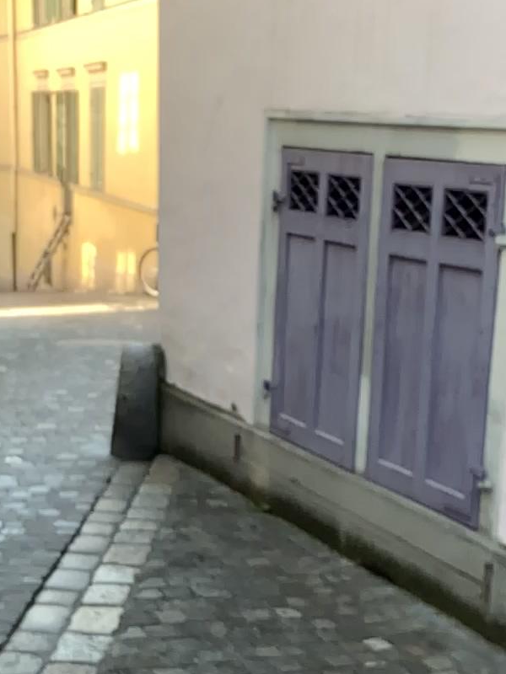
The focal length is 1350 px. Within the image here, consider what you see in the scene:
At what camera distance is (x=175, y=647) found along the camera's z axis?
387cm

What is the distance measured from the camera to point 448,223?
175 inches

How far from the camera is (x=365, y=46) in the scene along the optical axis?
4810mm

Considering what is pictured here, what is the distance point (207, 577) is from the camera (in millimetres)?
4565

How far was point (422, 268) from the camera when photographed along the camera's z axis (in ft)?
15.1
